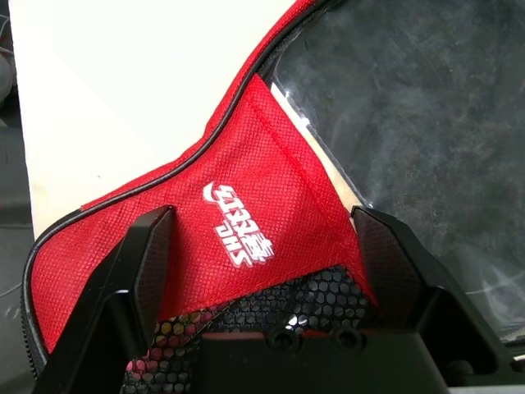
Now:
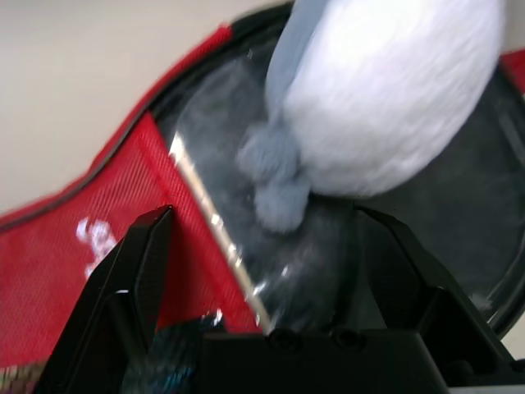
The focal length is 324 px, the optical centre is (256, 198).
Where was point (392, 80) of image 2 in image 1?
out of view
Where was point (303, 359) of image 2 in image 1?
on the gripper
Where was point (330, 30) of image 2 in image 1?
out of view
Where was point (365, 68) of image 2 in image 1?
out of view
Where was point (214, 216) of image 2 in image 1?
[336, 174]
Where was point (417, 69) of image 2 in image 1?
out of view
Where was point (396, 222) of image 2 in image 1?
on the gripper
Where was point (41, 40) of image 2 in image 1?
[132, 14]
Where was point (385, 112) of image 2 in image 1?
out of view
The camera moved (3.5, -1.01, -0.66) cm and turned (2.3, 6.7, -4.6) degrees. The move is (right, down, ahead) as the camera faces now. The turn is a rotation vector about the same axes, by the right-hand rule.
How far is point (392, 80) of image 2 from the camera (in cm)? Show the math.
In image 1: out of view, so can't triangulate
Depth by eye ≈ 9.2 cm
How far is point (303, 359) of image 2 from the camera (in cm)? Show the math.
In image 1: it moves with the camera, so can't triangulate
Depth by eye ≈ 5.9 cm
